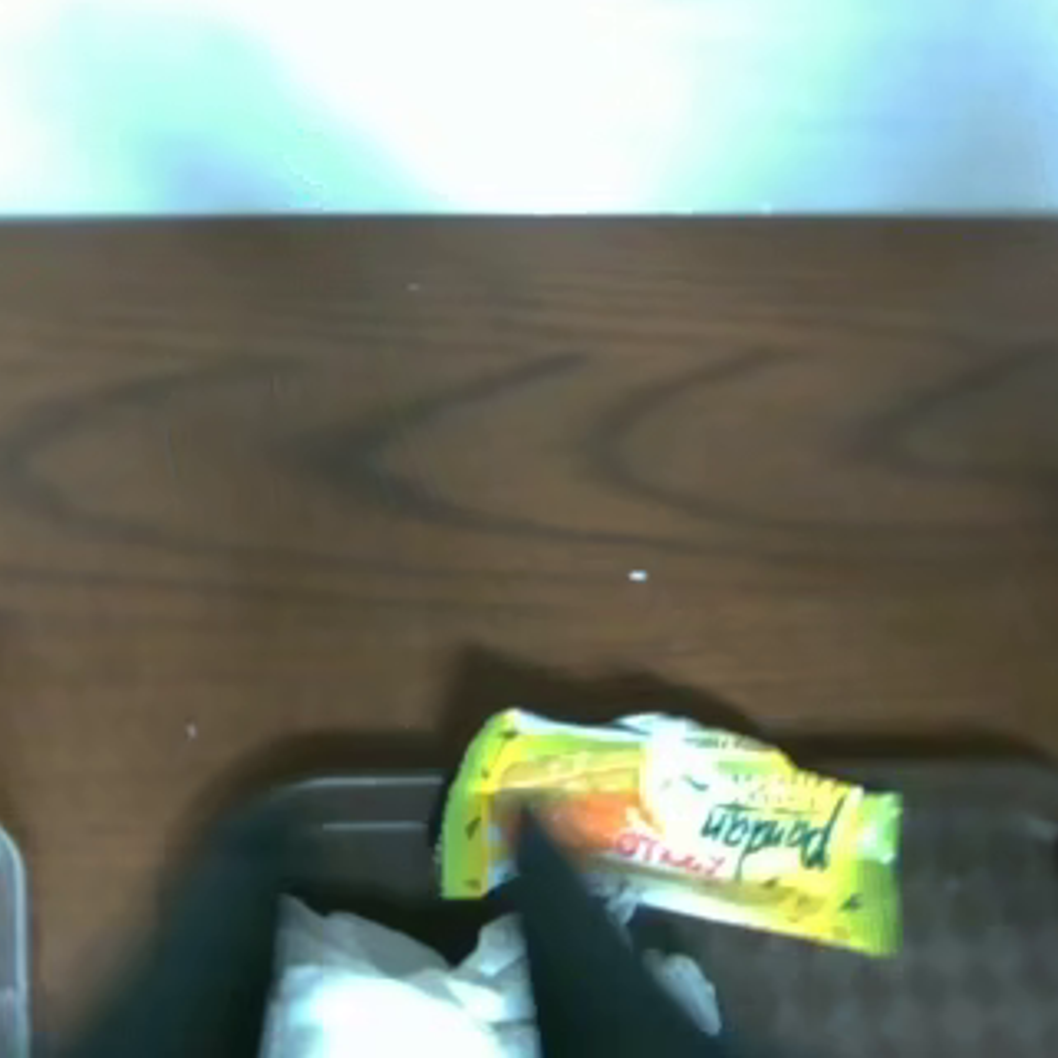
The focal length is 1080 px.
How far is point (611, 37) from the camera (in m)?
0.344
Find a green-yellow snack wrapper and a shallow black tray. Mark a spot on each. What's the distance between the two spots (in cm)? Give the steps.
Green-yellow snack wrapper: pixel (746, 842), depth ≈ 30.8 cm
Shallow black tray: pixel (980, 990), depth ≈ 30.9 cm
Difference across the image ≈ 8.2 cm
Depth difference = 30.9 - 30.8 = 0.1 cm
Total distance = sqrt(difference across the image^2 + depth difference^2) = sqrt(8.2^2 + 0.1^2) = 8.2 cm
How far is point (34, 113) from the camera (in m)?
0.351
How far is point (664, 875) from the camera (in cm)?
30.4
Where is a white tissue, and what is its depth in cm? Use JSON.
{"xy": [370, 1003], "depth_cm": 25.6}
